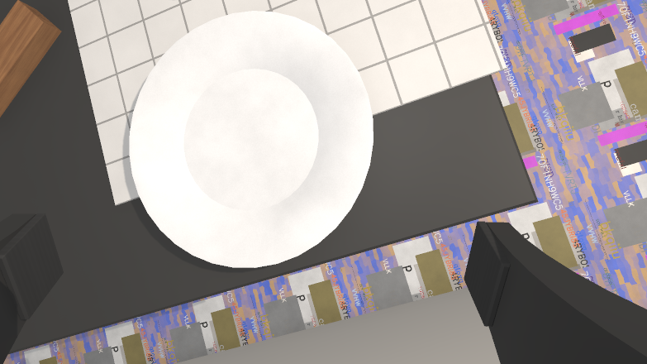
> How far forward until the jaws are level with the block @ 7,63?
roughly 301 millimetres
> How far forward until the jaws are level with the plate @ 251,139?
roughly 234 millimetres
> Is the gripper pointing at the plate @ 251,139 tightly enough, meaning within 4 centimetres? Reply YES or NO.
NO
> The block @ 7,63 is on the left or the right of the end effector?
left
